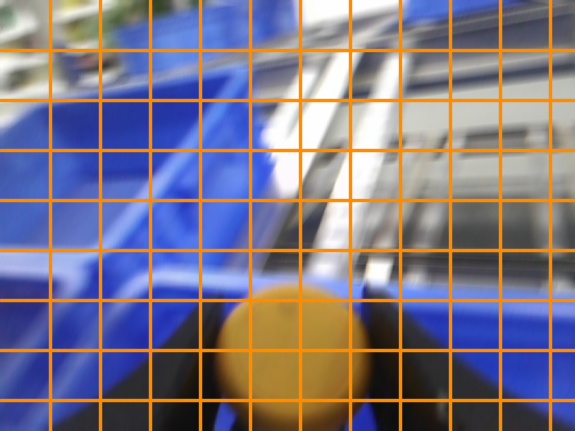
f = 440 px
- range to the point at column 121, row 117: 0.689 metres
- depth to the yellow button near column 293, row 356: 0.104 metres
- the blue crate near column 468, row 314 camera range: 0.233 metres
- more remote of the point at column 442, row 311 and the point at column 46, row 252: the point at column 46, row 252
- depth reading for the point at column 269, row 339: 0.107 metres
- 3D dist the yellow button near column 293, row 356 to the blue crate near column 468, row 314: 0.161 metres
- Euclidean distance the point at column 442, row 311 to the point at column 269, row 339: 0.159 metres
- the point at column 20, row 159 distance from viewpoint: 0.721 metres
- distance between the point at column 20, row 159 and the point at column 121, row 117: 0.188 metres
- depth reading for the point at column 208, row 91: 0.606 metres
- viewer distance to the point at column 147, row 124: 0.683 metres
